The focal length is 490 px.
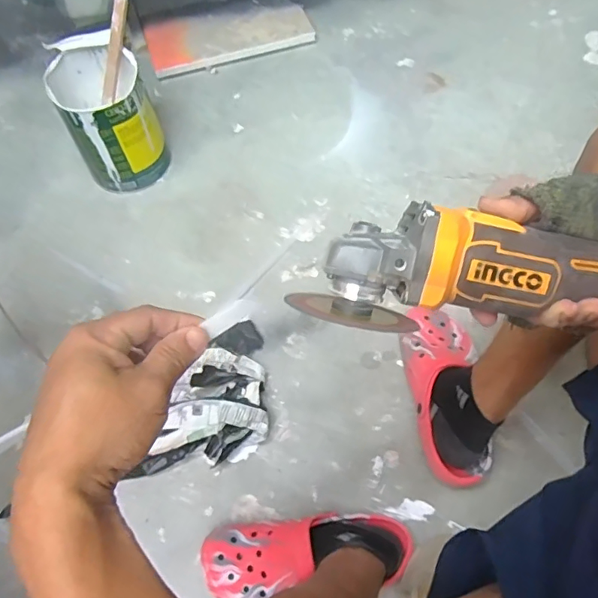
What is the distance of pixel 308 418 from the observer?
0.759 metres

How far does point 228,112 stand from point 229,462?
752 millimetres

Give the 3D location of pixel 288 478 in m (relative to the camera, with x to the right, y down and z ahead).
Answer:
(-0.016, 0.259, 0.716)

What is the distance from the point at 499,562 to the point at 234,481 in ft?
1.394

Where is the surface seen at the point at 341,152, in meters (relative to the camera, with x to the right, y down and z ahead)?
(0.088, -0.304, 1.023)

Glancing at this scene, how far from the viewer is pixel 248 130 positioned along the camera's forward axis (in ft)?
3.502

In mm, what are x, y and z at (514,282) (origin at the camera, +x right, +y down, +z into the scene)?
(145, -11, 333)

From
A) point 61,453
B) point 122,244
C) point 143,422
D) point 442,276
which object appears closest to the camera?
point 61,453

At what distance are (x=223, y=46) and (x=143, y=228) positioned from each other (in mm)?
521

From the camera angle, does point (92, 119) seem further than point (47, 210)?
No

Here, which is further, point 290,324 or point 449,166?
point 449,166

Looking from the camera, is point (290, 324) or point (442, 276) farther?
point (290, 324)

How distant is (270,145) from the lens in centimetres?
104.1

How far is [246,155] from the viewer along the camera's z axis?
1.024 metres

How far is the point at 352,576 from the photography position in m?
0.481

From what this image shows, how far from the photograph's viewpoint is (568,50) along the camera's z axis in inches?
46.81

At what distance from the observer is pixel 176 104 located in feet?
3.645

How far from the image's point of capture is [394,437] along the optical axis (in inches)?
28.82

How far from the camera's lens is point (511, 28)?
126.9cm

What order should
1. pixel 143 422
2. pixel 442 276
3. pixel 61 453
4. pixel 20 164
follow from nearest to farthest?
pixel 61 453 → pixel 143 422 → pixel 442 276 → pixel 20 164

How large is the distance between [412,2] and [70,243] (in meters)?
1.045

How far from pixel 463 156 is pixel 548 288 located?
75.0cm

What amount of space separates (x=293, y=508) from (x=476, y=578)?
0.358m
